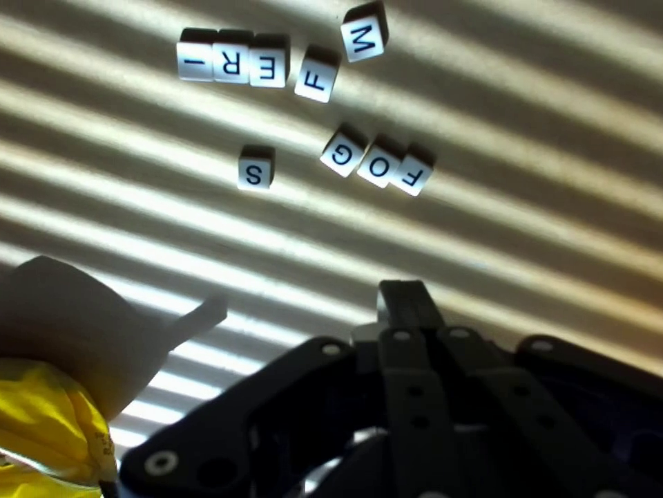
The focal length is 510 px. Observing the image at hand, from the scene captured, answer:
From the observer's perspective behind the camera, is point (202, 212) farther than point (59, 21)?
Yes

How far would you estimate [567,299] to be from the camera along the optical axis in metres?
0.33

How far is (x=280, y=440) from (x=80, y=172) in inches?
9.87

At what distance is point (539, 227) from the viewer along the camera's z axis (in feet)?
1.01

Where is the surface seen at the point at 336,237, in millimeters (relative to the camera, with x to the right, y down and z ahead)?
(3, -7, 314)

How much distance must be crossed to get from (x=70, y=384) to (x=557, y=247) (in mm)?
345

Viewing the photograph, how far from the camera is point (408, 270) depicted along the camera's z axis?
32.4 centimetres

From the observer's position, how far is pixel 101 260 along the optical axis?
32.1cm

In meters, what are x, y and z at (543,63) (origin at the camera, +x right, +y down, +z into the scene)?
(0.109, -0.095, 0.266)

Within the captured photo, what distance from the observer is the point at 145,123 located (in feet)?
0.92

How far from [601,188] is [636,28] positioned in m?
0.08

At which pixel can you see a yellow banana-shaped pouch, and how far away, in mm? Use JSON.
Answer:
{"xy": [6, 415], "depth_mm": 328}

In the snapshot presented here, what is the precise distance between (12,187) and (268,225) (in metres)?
0.16

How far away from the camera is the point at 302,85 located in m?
0.27

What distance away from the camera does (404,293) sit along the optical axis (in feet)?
0.52

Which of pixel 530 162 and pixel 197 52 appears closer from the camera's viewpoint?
pixel 197 52

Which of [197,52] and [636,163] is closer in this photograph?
[197,52]

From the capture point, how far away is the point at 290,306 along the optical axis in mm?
337
